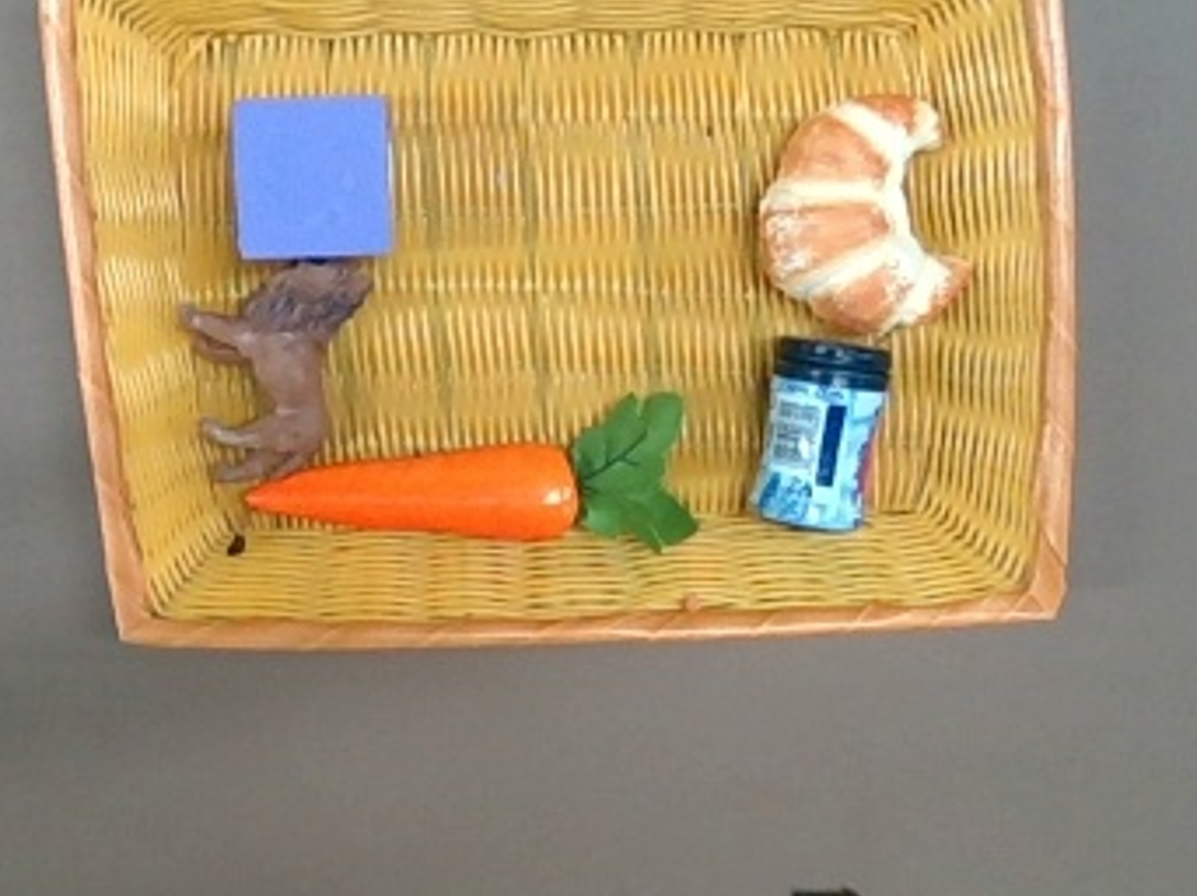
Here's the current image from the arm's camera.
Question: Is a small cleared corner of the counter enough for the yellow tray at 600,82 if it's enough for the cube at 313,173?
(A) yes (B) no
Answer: B

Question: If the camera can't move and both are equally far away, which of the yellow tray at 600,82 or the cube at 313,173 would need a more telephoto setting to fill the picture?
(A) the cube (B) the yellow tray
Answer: A

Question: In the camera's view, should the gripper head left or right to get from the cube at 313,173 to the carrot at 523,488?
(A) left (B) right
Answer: B

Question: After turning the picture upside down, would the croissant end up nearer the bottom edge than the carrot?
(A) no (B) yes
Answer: B

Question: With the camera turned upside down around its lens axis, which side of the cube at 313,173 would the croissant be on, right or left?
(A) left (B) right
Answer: A

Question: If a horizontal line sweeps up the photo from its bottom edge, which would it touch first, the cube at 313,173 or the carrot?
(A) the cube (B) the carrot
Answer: B

